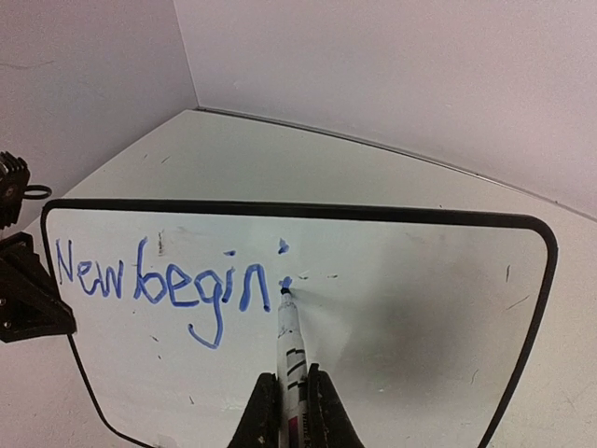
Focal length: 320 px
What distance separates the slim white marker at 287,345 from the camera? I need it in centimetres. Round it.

about 10 cm

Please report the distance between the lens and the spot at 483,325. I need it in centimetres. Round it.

about 13 cm

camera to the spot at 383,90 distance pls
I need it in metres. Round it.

about 0.50 m

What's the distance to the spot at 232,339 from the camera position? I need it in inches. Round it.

about 6 in

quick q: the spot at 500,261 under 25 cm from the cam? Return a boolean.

true

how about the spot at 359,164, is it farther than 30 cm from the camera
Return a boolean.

true

